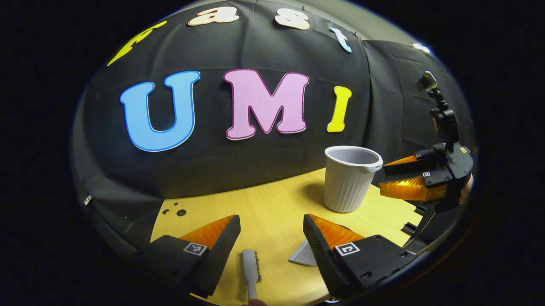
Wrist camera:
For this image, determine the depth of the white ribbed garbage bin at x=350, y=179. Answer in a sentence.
I'd estimate 14.5 in.

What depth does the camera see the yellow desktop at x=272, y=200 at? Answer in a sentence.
Its depth is about 21.2 in.

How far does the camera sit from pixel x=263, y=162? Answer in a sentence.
That's 22.3 in.

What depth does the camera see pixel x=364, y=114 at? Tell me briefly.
Close to 27.2 in.

